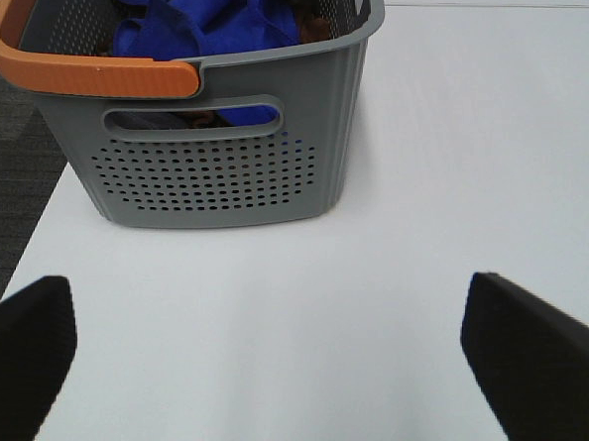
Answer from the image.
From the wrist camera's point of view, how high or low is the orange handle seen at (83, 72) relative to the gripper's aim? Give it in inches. About 1.1 inches up.
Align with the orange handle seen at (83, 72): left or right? Left.
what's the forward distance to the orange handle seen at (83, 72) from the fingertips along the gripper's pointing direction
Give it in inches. 7.9 inches more.
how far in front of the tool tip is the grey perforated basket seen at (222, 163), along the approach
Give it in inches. I'd say 9.8 inches.
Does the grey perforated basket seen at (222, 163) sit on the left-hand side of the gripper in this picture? yes
